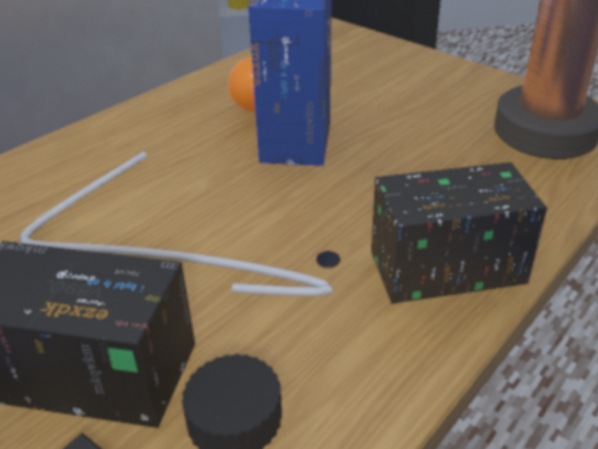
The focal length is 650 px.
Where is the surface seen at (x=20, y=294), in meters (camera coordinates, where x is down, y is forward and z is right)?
(0.041, 0.403, -0.165)

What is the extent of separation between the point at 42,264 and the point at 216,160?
0.265 m

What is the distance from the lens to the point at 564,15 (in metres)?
0.582

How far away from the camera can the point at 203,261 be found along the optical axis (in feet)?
1.752

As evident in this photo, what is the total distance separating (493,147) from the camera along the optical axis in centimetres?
67.0

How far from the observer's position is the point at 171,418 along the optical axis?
42.5 cm

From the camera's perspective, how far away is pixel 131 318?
0.385 metres

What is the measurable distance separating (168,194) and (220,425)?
0.915 feet

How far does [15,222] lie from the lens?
1.931ft

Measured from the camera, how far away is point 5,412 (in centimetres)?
43.3

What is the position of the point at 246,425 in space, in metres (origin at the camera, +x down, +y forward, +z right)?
(0.116, 0.388, -0.030)

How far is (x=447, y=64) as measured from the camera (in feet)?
2.734

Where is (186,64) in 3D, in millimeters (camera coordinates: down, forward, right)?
(-280, 1144, -196)

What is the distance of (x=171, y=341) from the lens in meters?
0.422
